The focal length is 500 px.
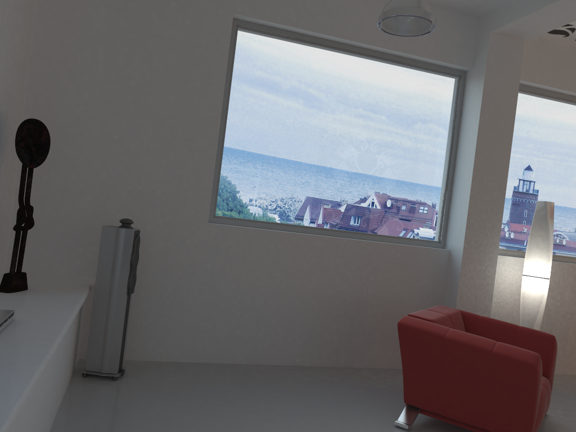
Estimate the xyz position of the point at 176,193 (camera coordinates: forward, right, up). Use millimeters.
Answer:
(4182, -931, 191)

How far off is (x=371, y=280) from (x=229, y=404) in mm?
1861

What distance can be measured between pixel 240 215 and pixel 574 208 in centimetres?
373

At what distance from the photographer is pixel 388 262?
4754mm

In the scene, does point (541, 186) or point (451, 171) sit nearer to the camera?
point (451, 171)

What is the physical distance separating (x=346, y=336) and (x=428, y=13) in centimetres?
285

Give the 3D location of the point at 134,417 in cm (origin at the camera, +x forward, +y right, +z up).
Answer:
(308, -95, -125)

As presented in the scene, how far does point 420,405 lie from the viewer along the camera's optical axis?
11.3ft

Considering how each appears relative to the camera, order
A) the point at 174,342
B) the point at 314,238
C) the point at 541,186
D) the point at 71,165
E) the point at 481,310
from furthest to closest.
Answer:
the point at 541,186
the point at 481,310
the point at 314,238
the point at 174,342
the point at 71,165

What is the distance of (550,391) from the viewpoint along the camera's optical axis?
3.66 meters

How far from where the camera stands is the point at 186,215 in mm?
4211

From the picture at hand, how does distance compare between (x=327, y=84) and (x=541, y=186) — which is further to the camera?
(x=541, y=186)

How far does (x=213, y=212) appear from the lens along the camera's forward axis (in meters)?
4.37

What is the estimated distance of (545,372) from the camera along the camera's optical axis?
377 centimetres

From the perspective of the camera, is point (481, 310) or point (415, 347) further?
point (481, 310)

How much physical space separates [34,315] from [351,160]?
3.04 m

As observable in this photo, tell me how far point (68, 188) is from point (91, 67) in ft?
3.22

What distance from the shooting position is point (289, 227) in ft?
15.0

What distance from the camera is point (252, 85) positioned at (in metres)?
4.45

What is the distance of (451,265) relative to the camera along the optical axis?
192 inches

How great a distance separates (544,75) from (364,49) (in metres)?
1.99

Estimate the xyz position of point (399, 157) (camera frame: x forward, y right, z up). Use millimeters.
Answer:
(4879, 1086, 575)

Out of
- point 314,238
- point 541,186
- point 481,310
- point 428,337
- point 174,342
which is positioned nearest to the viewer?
point 428,337
